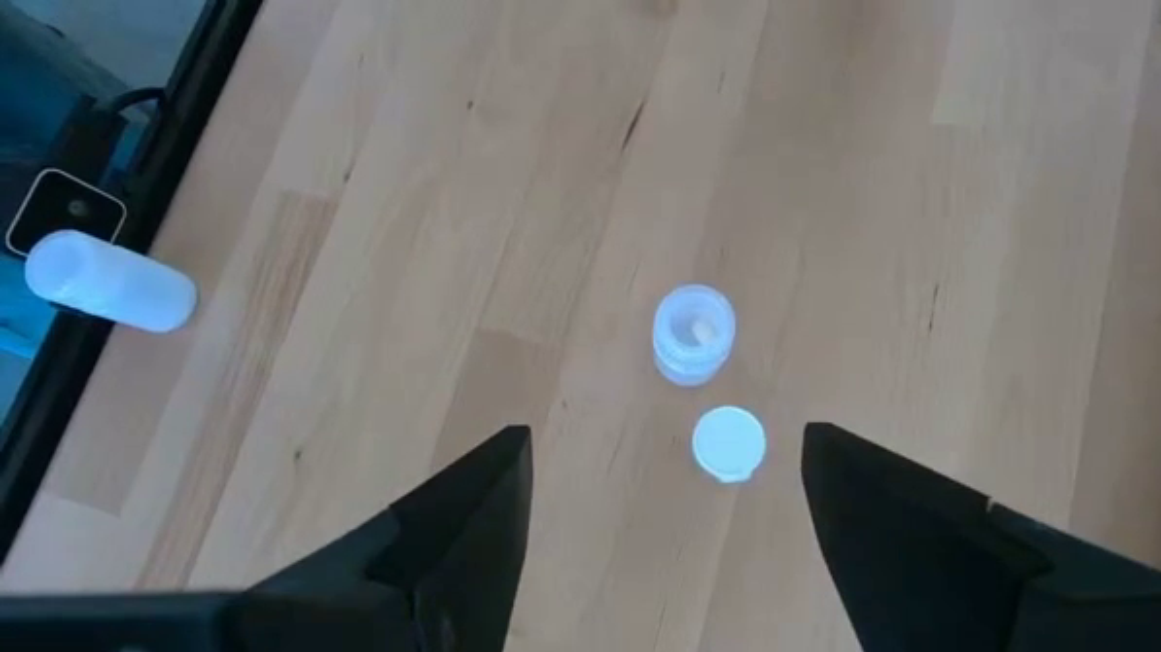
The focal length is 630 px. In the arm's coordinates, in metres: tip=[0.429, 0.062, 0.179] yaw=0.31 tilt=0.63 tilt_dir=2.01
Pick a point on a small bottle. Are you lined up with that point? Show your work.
Small bottle: pixel (88, 273)
Going straight down, the gripper lands at: (681, 489)
Gap right in the image ~ -0.256 m
Gap up in the image ~ 0.088 m
Image right, in the arm's axes = (cos(yaw), sin(yaw)) = (cos(0.31), sin(0.31)) = (0.952, 0.305)
Image up, in the arm's axes = (-sin(yaw), cos(yaw)) = (-0.305, 0.952)
Move = gap right * image right + gap up * image up = -0.256 * (0.952, 0.305) + 0.088 * (-0.305, 0.952) = (-0.271, 0.006) m
Target = tip + move = (0.429, 0.062) + (-0.271, 0.006) = (0.158, 0.068) m
Distance to move = sqrt((-0.271)**2 + 0.006**2) = 0.271 m
Lined up (within 0.02 m)? 0.271 >= 0.02, so no
